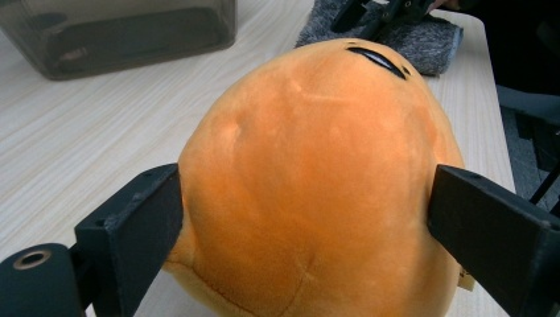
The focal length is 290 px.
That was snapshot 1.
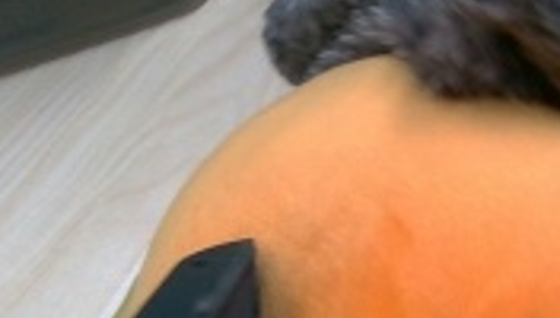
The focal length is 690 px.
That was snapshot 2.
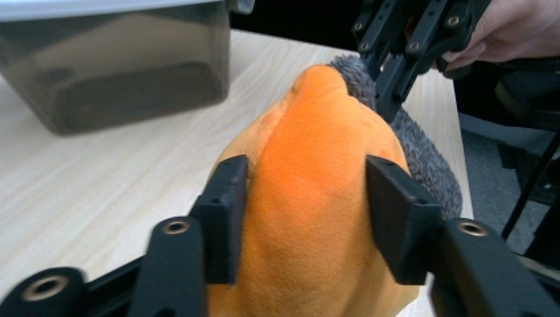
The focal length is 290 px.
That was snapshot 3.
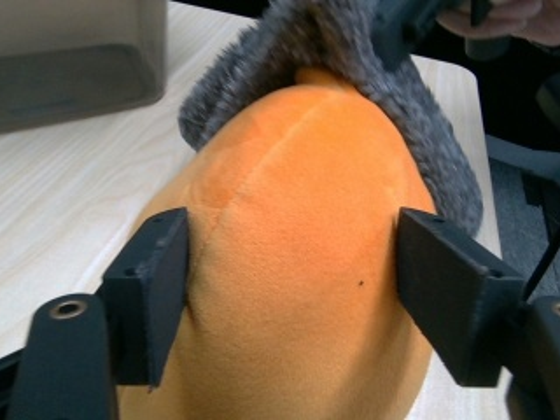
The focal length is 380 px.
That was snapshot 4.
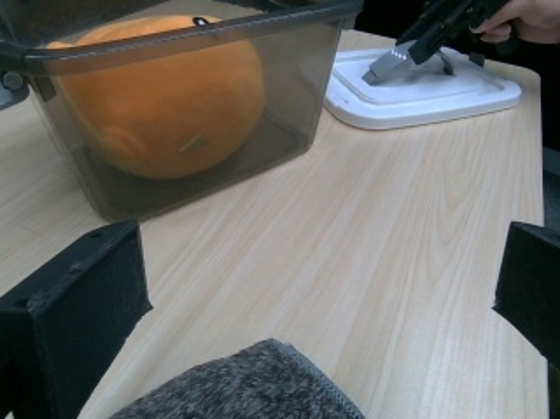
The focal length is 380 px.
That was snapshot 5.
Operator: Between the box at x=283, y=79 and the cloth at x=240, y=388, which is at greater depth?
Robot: the box
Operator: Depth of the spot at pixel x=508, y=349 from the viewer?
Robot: 21.3 centimetres
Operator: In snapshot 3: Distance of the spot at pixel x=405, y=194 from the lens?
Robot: 7.2 centimetres
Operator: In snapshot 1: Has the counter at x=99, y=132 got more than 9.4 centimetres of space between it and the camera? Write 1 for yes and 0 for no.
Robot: 1
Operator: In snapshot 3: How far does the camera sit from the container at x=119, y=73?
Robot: 27.2 centimetres
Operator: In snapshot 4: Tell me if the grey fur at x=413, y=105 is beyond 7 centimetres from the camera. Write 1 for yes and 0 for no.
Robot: 1
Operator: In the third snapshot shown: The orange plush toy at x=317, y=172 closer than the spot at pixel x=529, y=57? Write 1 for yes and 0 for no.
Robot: 1
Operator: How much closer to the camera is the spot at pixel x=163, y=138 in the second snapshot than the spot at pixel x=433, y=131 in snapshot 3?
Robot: 4.9 centimetres
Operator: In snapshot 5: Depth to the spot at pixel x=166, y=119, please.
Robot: 23.2 centimetres
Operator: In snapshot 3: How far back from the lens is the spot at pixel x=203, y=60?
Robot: 30.1 centimetres
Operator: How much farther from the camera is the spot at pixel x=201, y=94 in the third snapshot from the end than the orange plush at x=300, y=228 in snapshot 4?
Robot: 24.4 centimetres
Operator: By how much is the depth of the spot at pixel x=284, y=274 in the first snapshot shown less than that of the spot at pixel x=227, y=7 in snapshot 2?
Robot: 24.4 centimetres
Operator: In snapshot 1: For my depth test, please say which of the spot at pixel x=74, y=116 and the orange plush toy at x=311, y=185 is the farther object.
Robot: the spot at pixel x=74, y=116
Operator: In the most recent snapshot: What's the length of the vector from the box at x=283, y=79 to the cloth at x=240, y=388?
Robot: 20.5 centimetres
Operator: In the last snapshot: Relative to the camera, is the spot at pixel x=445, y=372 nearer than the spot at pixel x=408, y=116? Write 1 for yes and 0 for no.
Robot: 1
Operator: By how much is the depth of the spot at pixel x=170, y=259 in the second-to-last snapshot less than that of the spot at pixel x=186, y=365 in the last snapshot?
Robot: 12.6 centimetres
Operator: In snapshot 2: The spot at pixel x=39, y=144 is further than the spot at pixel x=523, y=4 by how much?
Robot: 18.2 centimetres
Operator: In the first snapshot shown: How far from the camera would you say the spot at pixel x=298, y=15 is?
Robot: 37.7 centimetres
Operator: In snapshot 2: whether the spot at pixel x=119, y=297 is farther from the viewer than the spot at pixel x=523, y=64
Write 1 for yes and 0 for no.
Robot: 1
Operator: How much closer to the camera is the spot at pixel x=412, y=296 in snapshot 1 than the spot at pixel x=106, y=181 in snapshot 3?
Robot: 16.8 centimetres
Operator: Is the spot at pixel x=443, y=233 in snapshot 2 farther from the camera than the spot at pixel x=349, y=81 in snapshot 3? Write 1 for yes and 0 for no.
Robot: 0
